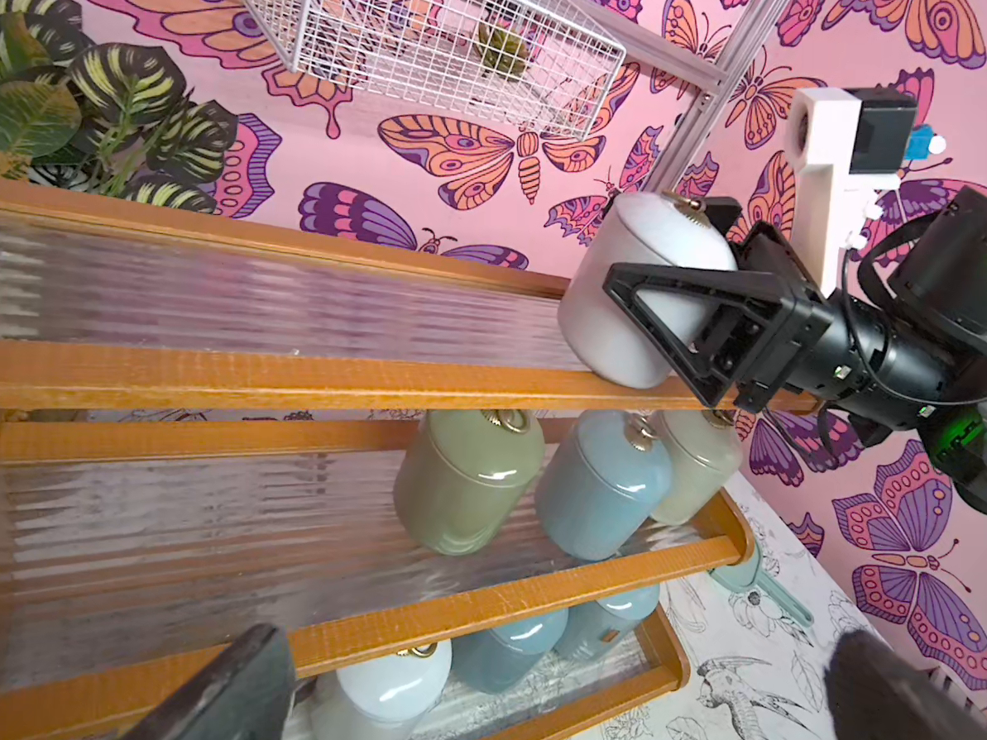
Prompt: If the arm must grab whichever item is horizontally nearer the left edge of the image, which does it take, the light blue canister near (609, 472) or the white canister near (377, 696)?
Response: the white canister

Prompt: If the aim is to nudge the white canister near (377, 696) so it ends up nearer the light blue canister near (609, 472), should the gripper contact the white canister near (377, 696) on its left or right side from the camera's perspective?
Response: left

